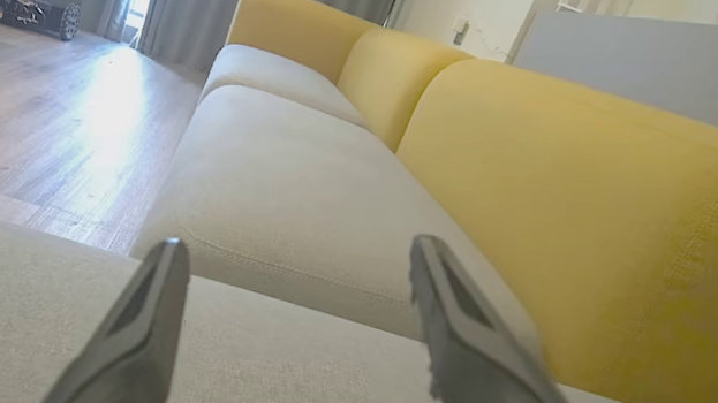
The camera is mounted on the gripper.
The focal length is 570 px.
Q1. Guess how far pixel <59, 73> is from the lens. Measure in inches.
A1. 91.2

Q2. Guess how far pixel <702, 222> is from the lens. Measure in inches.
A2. 28.6

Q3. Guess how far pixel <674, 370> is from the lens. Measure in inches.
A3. 30.2

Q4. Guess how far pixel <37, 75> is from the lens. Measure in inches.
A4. 85.0

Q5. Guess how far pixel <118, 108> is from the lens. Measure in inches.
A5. 86.0

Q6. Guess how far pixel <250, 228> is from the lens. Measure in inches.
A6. 27.7

